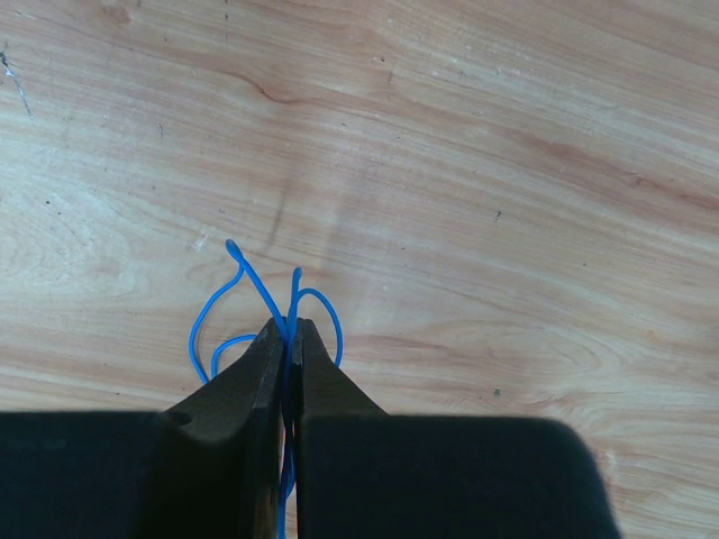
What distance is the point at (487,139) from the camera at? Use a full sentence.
The estimated depth of the point at (487,139) from the camera is 190mm.
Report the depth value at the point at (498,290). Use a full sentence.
The depth of the point at (498,290) is 210mm.
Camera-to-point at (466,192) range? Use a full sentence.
The camera sees the point at (466,192) at a depth of 195mm.
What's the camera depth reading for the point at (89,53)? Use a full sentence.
The point at (89,53) lies at roughly 156mm from the camera.
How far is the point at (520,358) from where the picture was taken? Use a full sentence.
In this image, the depth of the point at (520,358) is roughly 222mm.
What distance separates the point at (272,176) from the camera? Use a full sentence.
The camera depth at the point at (272,176) is 180mm.
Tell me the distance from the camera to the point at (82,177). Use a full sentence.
The point at (82,177) has a depth from the camera of 168mm.
